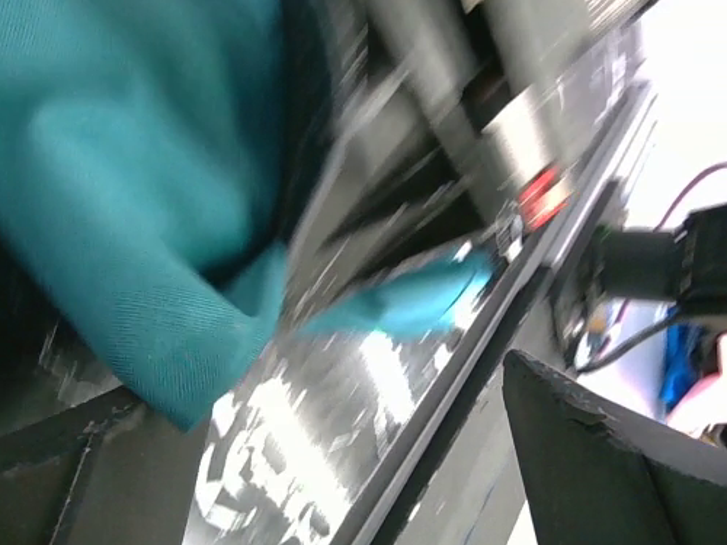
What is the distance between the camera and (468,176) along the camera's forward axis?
0.148 m

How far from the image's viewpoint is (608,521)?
8.8 centimetres

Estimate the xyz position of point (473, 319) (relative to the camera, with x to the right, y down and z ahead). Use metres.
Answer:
(0.064, 0.027, 0.328)

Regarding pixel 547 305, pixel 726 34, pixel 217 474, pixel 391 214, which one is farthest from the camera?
pixel 726 34

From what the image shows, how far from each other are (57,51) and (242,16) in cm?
4.8

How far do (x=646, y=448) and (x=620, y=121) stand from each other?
538 mm

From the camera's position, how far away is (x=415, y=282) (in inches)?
8.53

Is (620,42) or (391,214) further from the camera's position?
(620,42)

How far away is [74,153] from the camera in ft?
0.387

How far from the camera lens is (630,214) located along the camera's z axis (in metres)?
0.589

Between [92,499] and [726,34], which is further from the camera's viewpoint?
[726,34]

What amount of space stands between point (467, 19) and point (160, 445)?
4.12 inches

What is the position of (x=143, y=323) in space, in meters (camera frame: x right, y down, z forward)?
(-0.043, 0.010, 0.111)

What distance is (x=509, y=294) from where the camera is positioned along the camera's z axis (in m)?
0.370

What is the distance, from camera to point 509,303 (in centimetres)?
37.2

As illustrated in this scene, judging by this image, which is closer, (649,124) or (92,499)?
(92,499)

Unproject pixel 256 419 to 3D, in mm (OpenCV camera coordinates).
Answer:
(-37, 51, 194)

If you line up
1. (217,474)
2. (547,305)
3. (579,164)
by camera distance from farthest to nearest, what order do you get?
(579,164) → (547,305) → (217,474)

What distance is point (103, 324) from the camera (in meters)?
0.110

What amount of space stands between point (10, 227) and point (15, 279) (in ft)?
0.090

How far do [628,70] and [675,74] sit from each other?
0.125m

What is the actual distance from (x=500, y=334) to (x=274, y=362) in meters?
0.200

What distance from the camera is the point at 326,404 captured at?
224 mm
